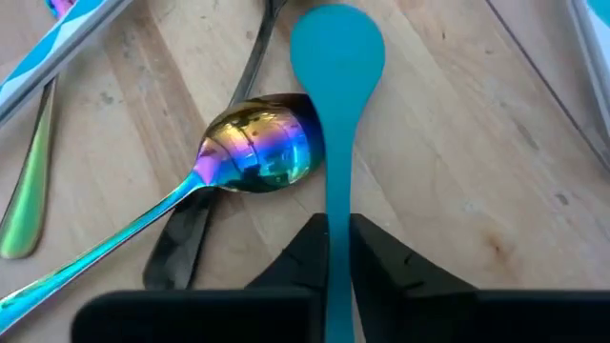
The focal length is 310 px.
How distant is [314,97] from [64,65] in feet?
0.319

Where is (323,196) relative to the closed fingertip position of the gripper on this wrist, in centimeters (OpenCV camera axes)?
(-0.4, -1.0, 0.3)

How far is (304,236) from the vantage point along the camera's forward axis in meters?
0.084

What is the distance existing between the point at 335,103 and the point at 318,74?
12 mm

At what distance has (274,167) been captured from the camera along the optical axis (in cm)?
10.3

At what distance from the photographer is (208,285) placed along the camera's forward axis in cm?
10.6

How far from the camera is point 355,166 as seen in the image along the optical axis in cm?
11.4

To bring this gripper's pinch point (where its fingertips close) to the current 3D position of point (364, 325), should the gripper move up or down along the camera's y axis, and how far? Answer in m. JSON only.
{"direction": "down", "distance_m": 0.023}

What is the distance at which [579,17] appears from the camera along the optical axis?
12.6cm

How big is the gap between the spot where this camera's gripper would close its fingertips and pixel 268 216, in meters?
0.024

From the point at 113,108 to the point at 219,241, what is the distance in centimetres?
6.5

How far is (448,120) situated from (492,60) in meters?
0.033

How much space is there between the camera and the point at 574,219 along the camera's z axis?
0.113 m

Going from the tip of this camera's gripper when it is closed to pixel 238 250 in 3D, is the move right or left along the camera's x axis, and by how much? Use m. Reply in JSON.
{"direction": "left", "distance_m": 0.034}

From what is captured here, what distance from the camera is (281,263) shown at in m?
0.068

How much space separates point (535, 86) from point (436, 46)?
0.042m

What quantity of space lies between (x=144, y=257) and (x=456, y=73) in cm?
13.6

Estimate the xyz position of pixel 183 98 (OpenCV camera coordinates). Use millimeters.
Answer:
(-47, -28, 118)

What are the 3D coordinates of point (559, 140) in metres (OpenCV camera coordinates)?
(0.097, -0.013, 0.118)

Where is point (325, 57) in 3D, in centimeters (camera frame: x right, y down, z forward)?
(0.7, -4.1, 11.0)

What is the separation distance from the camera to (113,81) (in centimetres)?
11.8

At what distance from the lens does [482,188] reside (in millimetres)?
114
